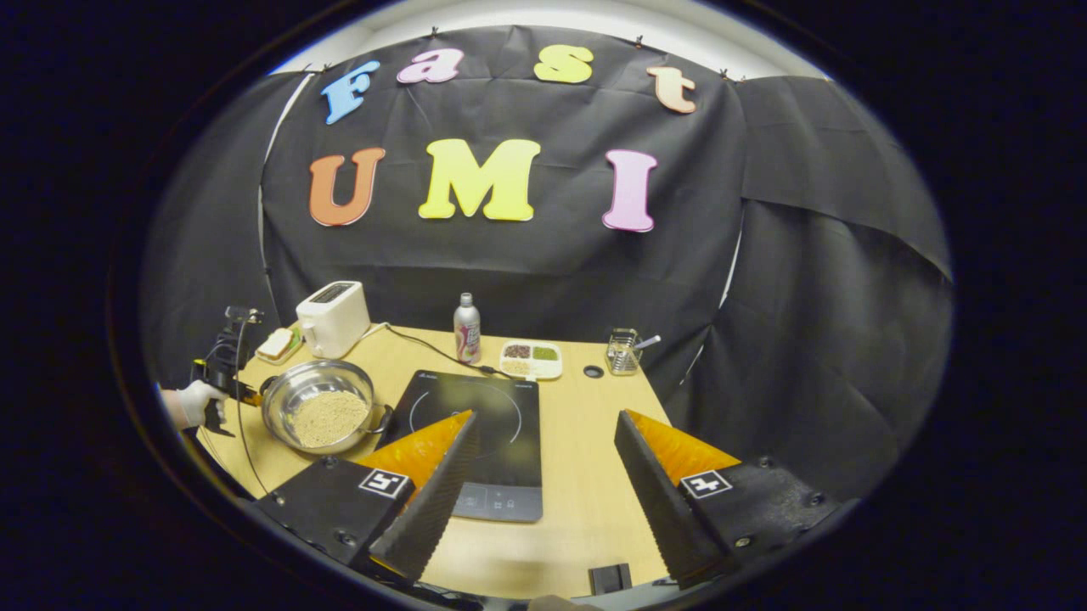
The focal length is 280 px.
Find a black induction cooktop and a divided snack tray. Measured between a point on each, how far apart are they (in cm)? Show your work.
Black induction cooktop: pixel (499, 493), depth ≈ 30.1 cm
Divided snack tray: pixel (530, 359), depth ≈ 69.2 cm
Gap across the image ≈ 15.3 cm
Depth gap = 69.2 − 30.1 = 39.1 cm
Distance = √(gap across the image² + depth gap²) = √(15.3² + 39.1²) = 42.0 cm
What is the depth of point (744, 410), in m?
0.641
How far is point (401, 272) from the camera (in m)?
0.804
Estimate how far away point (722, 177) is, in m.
0.662
